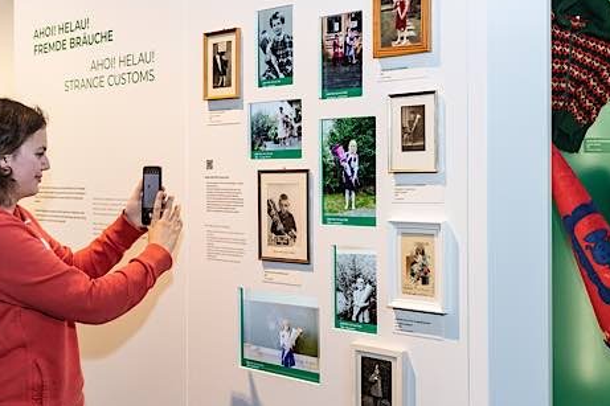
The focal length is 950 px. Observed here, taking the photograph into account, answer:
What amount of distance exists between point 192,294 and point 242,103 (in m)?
0.67

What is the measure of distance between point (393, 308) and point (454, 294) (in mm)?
202

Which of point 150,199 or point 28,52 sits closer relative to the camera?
point 150,199

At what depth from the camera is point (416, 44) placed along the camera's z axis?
2.35 m

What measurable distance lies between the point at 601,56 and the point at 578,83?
0.17 metres

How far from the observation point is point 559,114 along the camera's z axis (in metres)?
2.61

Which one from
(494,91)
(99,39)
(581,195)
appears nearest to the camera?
(494,91)

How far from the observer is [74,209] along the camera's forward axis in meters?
3.68

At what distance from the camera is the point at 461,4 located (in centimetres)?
228

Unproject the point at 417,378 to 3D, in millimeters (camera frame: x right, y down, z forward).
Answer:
(284, 444, 2402)

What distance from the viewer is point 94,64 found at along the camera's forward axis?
3587 millimetres

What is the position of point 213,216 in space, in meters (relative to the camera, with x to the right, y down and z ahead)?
(-0.29, 0.04, 3.01)

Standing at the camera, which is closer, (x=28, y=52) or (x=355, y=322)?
(x=355, y=322)

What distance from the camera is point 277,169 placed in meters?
2.76

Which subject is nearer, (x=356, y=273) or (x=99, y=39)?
(x=356, y=273)

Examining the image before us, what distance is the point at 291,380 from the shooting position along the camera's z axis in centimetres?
275

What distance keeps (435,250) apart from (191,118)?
1.11m

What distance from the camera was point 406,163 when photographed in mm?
2376

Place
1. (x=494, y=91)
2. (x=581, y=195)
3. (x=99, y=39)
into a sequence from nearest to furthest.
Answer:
(x=494, y=91)
(x=581, y=195)
(x=99, y=39)

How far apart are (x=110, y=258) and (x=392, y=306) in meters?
1.05

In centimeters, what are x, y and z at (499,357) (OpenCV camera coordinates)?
(46, 37, 225)

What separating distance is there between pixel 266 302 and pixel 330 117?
1.99 ft

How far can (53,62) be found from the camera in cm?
381
